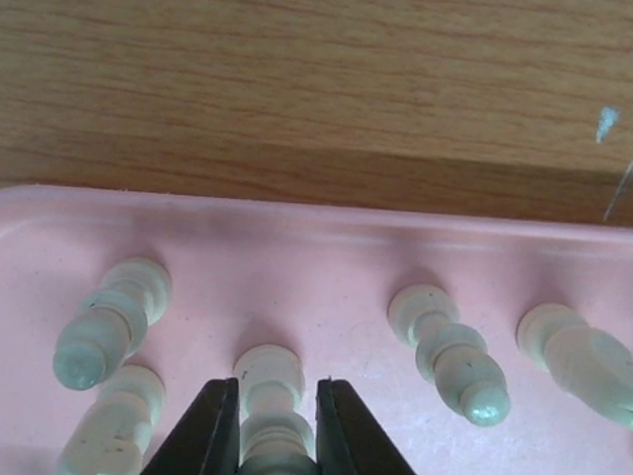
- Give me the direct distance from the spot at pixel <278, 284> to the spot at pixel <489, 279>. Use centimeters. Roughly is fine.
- Just about 5 centimeters.
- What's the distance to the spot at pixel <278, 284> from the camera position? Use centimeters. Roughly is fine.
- About 13 centimeters.
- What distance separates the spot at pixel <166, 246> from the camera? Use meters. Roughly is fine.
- Somewhere near 0.12 meters.
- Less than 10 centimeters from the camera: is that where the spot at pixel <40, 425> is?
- No.
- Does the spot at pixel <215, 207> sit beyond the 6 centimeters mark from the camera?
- Yes.
